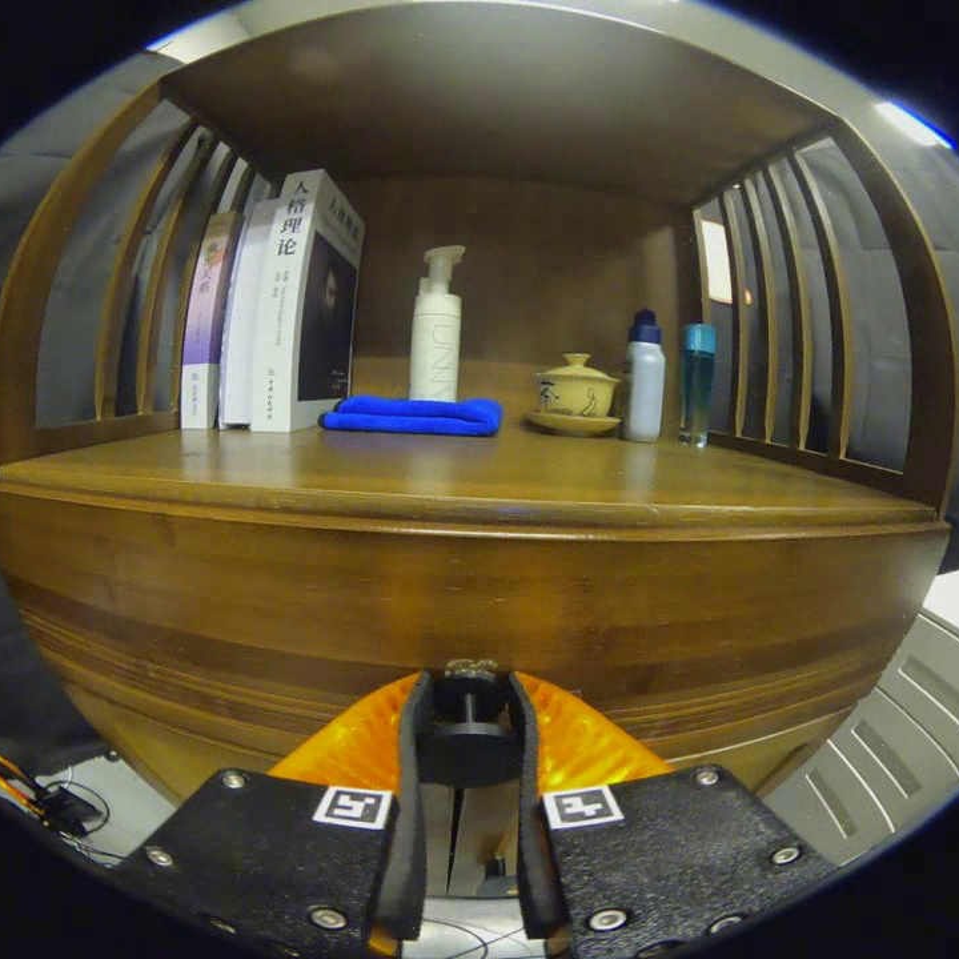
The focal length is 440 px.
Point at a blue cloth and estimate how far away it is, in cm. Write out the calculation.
Position in the image: (369, 414)
Edges: (325, 413), (501, 417)
Size in pixels = √((501 − 325)² + (417 − 413)²) = 176 px
Real size ≈ 13.8 cm
Distance from the camera = focal length × real size ÷ size in pixels = 440 × 13.8 ÷ 176 = 34.5 cm
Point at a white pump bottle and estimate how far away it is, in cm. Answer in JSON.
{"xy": [434, 348], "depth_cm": 35.7}
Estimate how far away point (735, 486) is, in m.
0.181
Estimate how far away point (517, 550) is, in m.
0.132
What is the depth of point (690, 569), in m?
0.135
